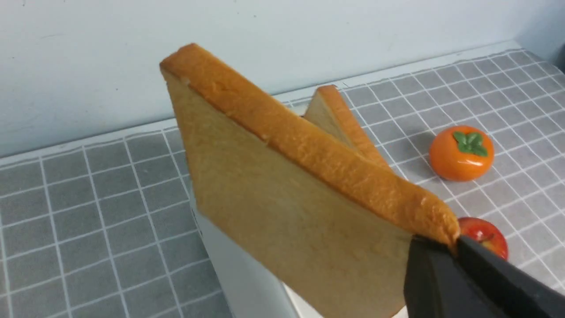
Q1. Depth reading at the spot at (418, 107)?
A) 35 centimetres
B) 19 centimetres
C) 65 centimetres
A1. C) 65 centimetres

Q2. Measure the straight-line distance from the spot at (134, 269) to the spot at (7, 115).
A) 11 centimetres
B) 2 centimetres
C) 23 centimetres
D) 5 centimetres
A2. C) 23 centimetres

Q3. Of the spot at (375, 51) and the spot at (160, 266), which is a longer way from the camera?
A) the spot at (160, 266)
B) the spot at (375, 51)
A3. B) the spot at (375, 51)

